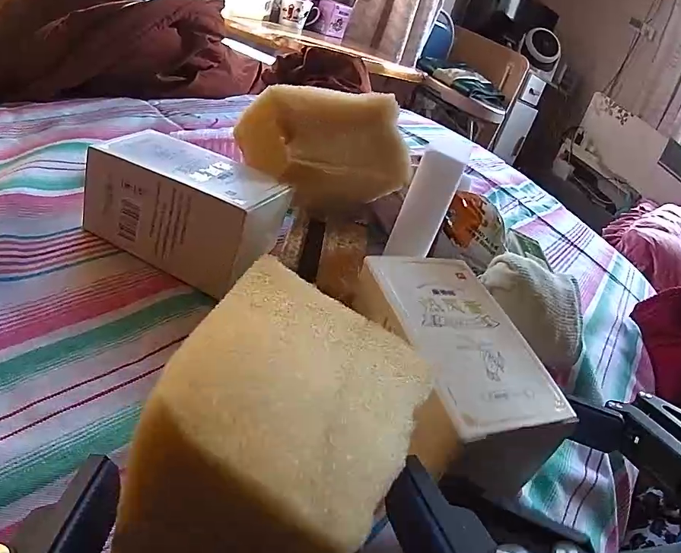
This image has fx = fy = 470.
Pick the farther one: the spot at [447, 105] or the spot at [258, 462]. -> spot at [447, 105]
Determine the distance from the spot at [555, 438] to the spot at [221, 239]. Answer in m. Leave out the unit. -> 0.155
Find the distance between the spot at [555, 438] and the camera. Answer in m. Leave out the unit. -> 0.139
